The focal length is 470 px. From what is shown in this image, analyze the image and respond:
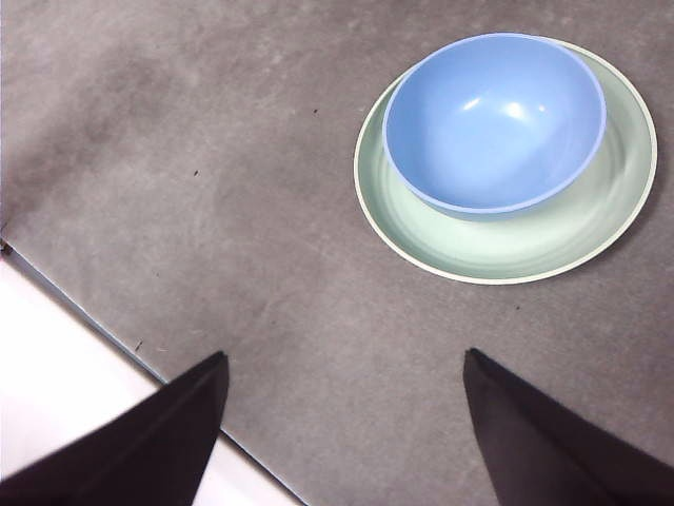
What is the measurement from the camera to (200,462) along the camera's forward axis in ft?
0.343

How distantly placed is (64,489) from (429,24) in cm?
44.1

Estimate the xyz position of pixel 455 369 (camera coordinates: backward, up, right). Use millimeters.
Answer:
(-309, -77, 71)

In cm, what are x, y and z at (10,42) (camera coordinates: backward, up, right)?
(-59.5, 26.4, -42.3)

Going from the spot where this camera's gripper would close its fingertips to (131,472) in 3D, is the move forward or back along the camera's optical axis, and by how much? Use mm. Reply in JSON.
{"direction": "back", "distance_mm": 46}

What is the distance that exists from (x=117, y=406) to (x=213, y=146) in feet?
0.765

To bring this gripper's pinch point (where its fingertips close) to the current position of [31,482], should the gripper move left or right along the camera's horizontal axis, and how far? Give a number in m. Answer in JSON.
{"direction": "left", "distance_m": 0.047}

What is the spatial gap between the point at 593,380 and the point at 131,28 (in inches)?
22.30

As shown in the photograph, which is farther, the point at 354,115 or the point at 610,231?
the point at 354,115

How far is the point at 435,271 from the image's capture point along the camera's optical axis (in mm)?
318

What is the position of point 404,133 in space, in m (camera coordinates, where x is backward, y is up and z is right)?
(-0.354, 0.088, 0.044)

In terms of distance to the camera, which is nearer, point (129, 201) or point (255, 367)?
point (255, 367)

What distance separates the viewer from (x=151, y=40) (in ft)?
1.700

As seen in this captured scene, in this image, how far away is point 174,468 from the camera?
9.2 cm

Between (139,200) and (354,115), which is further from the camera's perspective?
(139,200)

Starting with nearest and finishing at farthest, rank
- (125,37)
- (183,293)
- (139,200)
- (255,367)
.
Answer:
(255,367) < (183,293) < (139,200) < (125,37)

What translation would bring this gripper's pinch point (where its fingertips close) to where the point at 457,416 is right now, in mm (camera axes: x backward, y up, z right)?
(-175, -74, 69)

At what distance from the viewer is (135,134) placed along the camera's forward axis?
470 mm

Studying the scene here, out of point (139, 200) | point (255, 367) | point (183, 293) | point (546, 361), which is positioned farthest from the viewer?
point (139, 200)

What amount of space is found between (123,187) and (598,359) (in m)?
0.415

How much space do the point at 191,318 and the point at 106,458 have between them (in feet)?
1.029

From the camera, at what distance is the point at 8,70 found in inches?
22.53

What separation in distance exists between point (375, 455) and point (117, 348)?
0.738 feet

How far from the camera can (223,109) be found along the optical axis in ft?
1.479

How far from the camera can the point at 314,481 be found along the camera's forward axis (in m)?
0.307

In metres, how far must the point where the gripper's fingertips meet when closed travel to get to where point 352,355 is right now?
0.212

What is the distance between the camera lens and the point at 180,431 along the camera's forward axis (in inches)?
3.69
